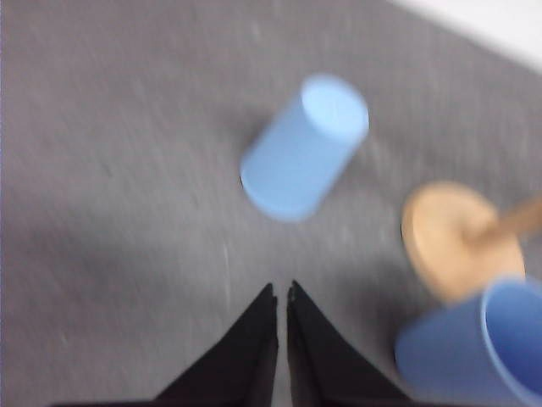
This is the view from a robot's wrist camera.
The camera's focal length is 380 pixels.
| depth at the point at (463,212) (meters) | 0.437 |
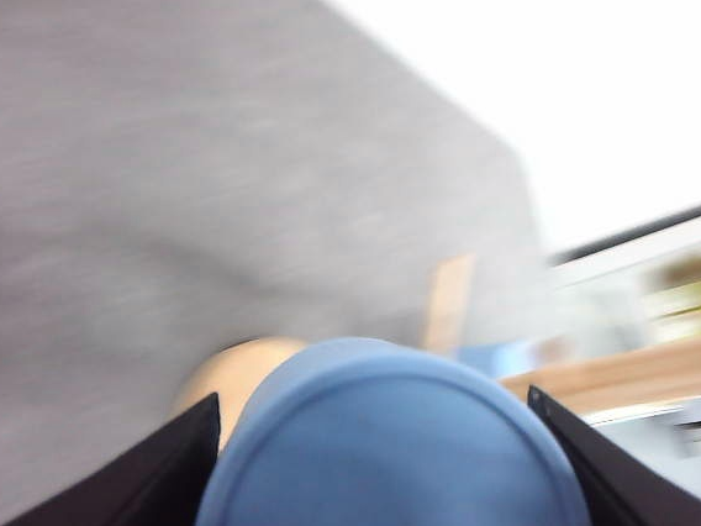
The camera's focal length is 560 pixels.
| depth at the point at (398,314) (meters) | 0.582 |
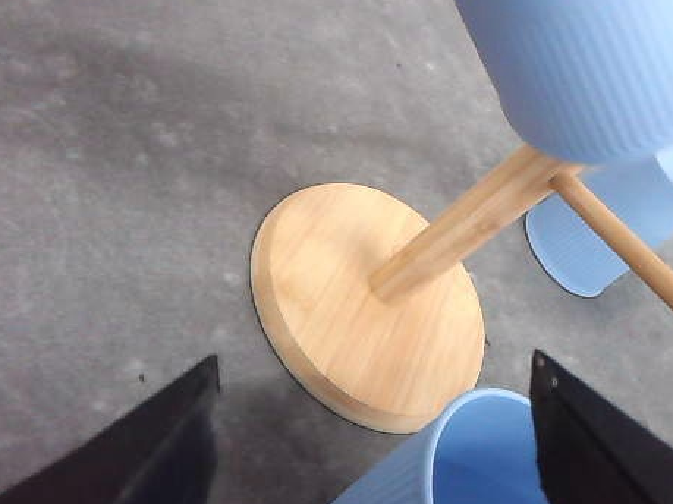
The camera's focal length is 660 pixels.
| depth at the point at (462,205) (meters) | 0.322 |
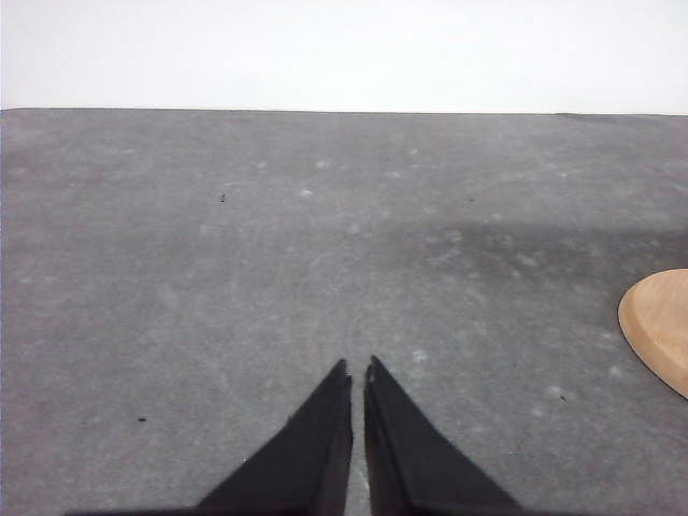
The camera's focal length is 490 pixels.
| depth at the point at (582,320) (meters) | 0.327 |
